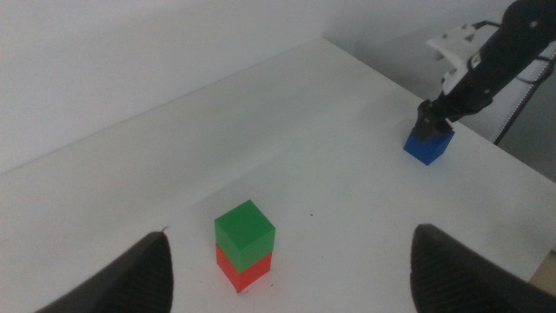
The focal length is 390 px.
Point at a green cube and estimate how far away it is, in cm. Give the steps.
Position in the image: (246, 230)
Edge pixels: (229, 211), (261, 257)
Span in the image = √((261 − 229)² + (257 − 211)²) = 56 px
Physical span ≈ 6.5 cm
Depth = focal length × physical span / span in the image = 390 × 6.5 / 56 = 45.3 cm
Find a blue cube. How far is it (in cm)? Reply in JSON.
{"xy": [427, 150], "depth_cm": 63.6}
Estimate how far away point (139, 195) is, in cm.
58.9
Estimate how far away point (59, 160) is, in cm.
62.8
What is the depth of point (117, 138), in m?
0.664
